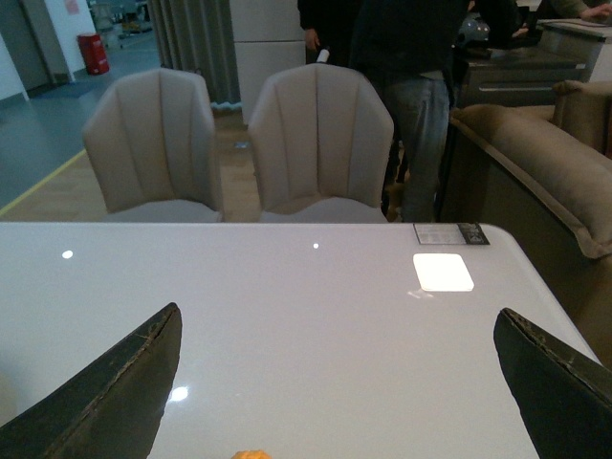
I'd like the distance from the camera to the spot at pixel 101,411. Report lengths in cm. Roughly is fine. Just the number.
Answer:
7
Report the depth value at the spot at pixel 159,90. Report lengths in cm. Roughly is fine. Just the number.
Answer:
115
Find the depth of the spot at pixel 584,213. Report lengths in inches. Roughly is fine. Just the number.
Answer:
37
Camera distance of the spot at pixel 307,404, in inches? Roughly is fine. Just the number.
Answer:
19
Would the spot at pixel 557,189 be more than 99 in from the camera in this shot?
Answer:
no
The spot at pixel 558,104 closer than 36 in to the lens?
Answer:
no
